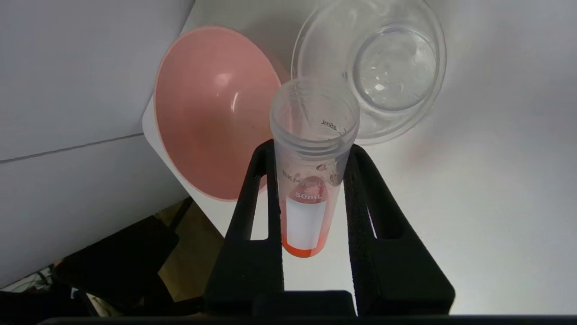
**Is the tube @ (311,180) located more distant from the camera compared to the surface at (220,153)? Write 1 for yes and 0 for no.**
0

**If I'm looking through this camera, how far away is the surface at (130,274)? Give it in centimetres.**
94.1 cm

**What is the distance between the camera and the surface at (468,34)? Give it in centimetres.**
21.0 cm

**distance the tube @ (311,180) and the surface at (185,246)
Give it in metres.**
1.676 m

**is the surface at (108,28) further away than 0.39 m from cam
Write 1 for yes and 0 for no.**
0

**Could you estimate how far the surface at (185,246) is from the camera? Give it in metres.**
1.618 m

